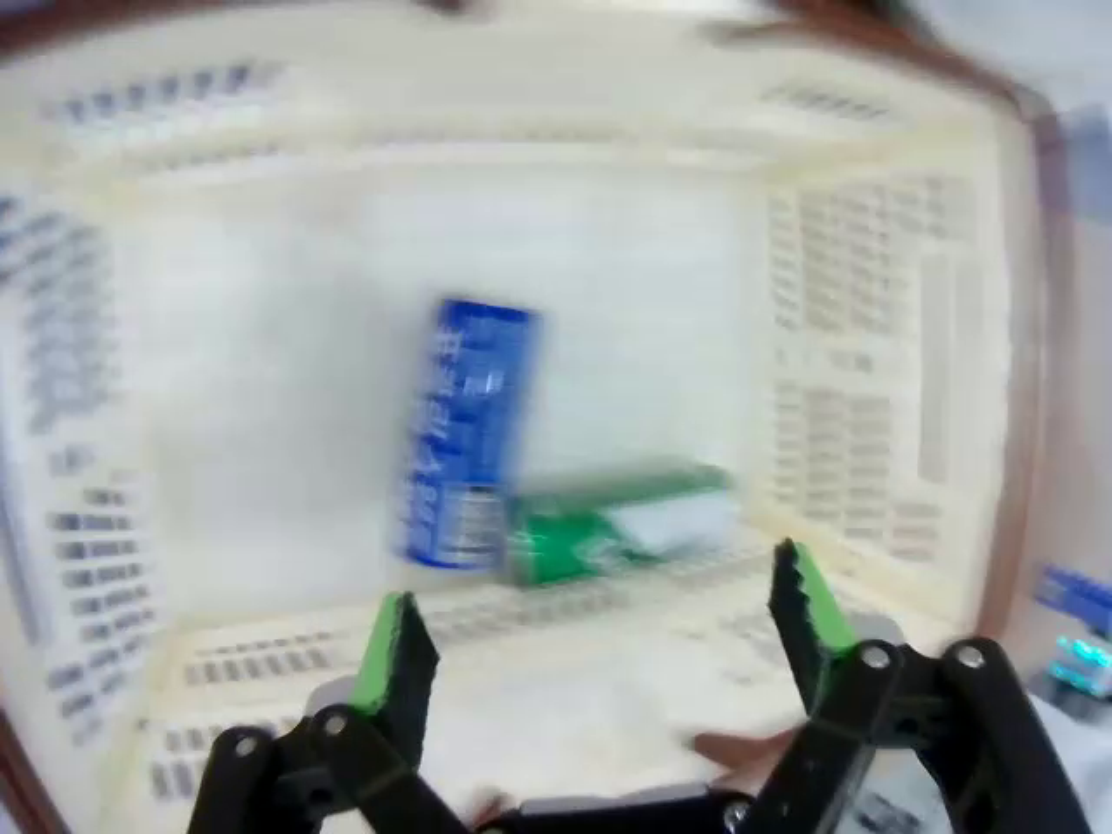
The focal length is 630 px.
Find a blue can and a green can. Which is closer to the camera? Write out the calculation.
Blue can: pixel (466, 435), depth ≈ 28.9 cm
Green can: pixel (617, 518), depth ≈ 32.6 cm
Comparison: 28.9 < 32.6
Closer to the camera: blue can
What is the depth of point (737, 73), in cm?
18.4
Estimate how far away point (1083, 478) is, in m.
0.587
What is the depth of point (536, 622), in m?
0.307
